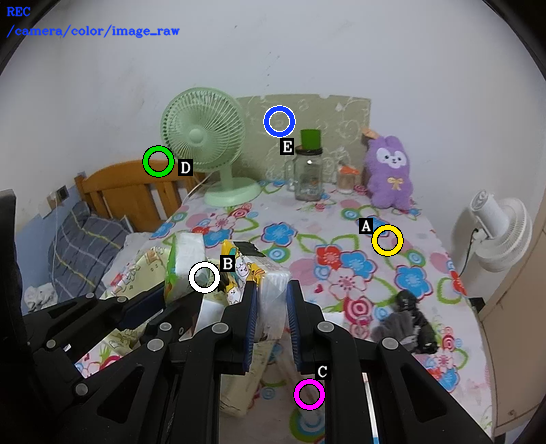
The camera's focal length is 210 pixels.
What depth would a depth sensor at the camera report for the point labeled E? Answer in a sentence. The point labeled E lies at roughly 57.1 centimetres from the camera.
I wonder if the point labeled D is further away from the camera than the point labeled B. yes
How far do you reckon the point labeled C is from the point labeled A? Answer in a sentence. As the crow flies, the point labeled C to the point labeled A is 33.9 centimetres.
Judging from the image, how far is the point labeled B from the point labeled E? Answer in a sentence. The point labeled E lies at a distance from the point labeled B of about 57.9 centimetres.
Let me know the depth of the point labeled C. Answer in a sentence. The range from the camera to the point labeled C is 18.9 centimetres.
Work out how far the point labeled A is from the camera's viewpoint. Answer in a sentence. The picture puts the point labeled A at a depth of 39.9 centimetres.
